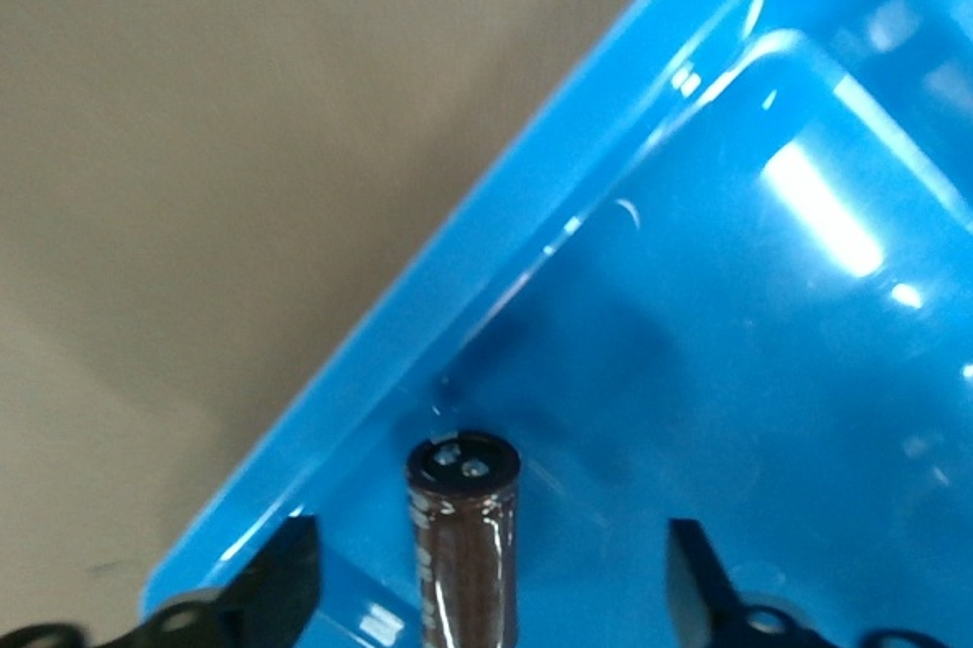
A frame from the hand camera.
(1) Image-space vertical direction of the capacitor relative to the tray near (332, 411): up or down?
Solution: down
(2) Would you say the tray near (332, 411) sits to the left of the gripper?
Solution: yes
